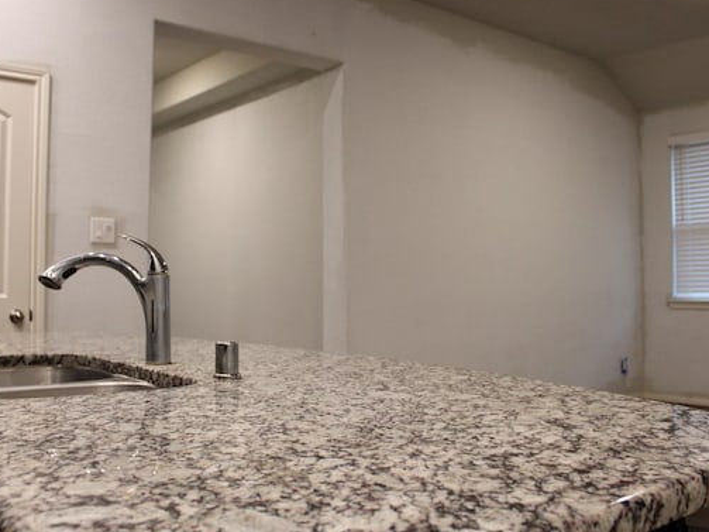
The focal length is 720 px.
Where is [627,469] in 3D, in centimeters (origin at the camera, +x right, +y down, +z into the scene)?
(22, 16, 58)

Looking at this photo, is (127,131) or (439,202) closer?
(127,131)

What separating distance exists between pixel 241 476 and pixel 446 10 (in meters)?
4.34

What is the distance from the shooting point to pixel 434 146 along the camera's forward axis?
4416mm

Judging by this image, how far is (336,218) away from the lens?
13.2ft

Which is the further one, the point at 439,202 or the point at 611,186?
the point at 611,186

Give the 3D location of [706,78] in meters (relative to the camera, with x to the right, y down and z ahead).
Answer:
(2.60, -1.38, 5.33)

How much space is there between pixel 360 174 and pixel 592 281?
2.29 m

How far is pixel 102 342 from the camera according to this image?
1.78m

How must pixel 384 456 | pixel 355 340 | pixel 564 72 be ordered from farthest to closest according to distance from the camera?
pixel 564 72, pixel 355 340, pixel 384 456

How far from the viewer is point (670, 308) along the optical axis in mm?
5739

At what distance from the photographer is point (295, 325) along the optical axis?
14.9 feet

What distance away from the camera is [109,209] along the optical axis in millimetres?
3125

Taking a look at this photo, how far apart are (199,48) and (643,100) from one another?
3.49 m

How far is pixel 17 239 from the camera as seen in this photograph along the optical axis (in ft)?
9.60

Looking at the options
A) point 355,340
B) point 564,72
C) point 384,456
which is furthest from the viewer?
point 564,72

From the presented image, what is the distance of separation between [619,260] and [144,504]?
18.4ft

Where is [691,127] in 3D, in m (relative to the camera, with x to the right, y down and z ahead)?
(2.62, -1.08, 5.64)

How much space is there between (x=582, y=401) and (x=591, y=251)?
473cm

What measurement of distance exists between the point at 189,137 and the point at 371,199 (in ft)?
7.26

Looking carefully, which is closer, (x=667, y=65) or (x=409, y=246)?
(x=409, y=246)

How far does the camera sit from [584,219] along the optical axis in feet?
17.6

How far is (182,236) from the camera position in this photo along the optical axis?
5.63 m
